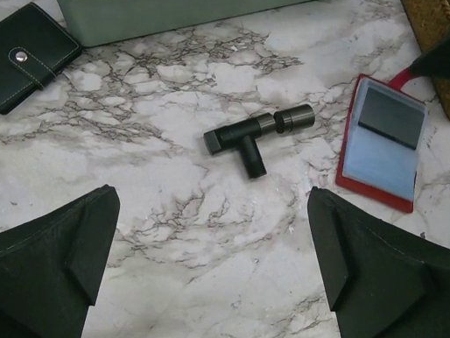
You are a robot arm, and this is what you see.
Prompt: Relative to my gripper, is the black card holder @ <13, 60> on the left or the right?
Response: Pretty sure it's left.

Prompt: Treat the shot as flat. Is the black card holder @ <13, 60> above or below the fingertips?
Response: The black card holder @ <13, 60> appears above the fingertips in the shot.

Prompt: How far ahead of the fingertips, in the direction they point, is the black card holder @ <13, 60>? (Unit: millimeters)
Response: That'd be 192 millimeters.

